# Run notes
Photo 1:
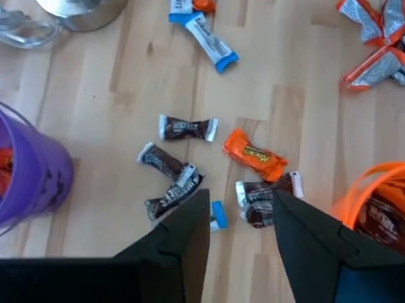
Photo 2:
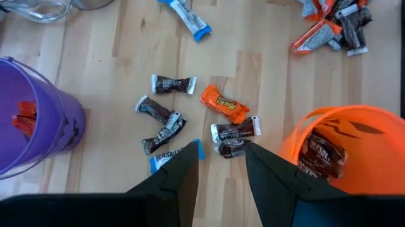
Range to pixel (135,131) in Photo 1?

about 36.7 cm

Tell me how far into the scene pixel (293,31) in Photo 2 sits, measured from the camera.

about 35.2 cm

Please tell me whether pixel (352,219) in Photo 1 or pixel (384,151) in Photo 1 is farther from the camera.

pixel (384,151) in Photo 1

